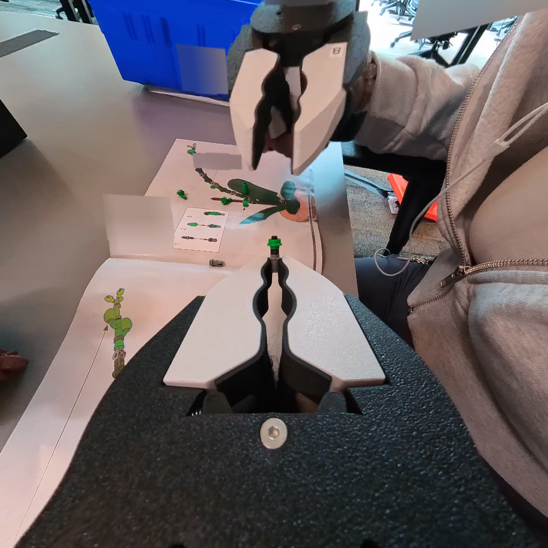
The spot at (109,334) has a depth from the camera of 154 millimetres.
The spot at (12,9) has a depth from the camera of 2493 millimetres.
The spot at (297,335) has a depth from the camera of 78 millimetres.
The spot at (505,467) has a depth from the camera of 177 millimetres.
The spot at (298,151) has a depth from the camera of 129 millimetres.
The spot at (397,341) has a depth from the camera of 75 millimetres.
